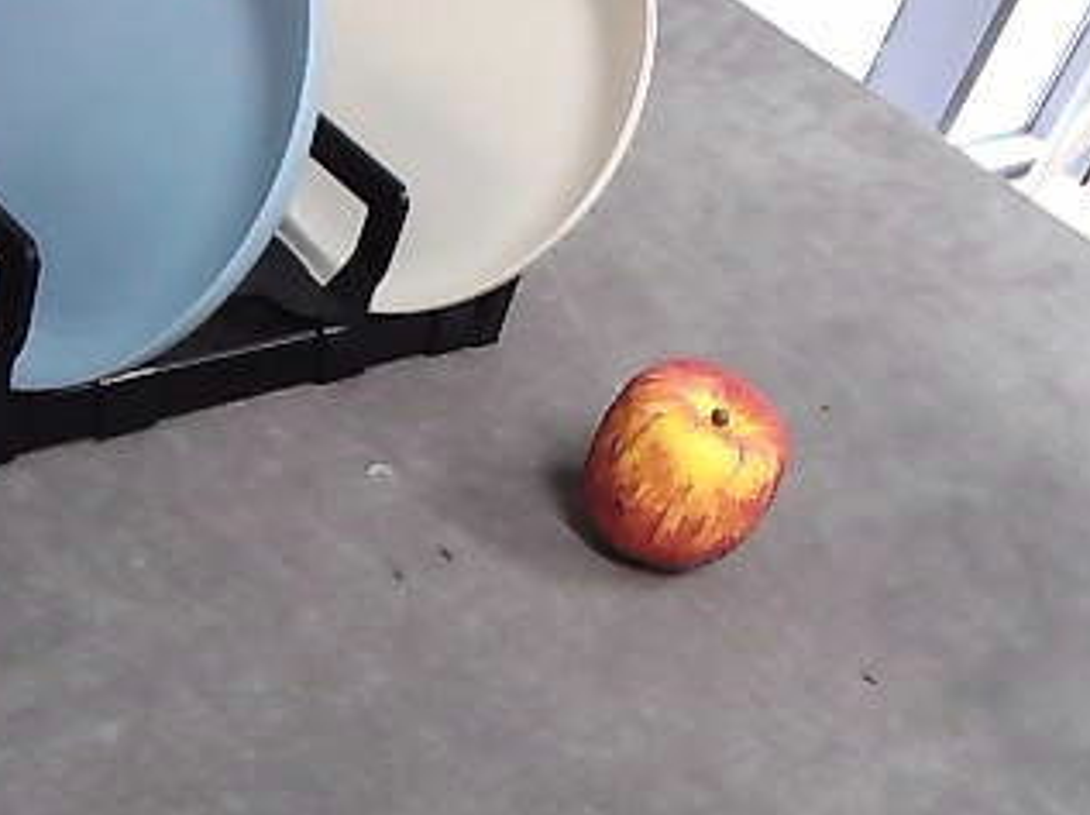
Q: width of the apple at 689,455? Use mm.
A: 68
